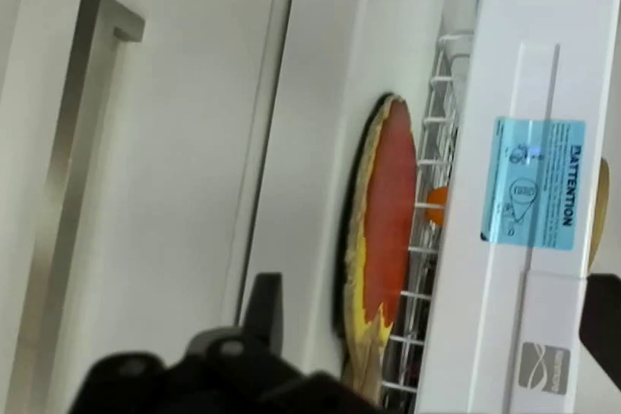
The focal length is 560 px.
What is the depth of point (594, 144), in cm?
39.4
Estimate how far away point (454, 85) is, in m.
0.454
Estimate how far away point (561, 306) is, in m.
0.383
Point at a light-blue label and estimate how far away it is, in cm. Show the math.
Pixel: (537, 145)
Edge pixels: (527, 246), (540, 121)
Apparent size = sqrt((540 - 527)^2 + (246 - 121)^2) = 126 px
Physical size: about 9.3 cm
Depth = focal length * physical size / apparent size = 560 * 9.3 / 126 = 41.3 cm
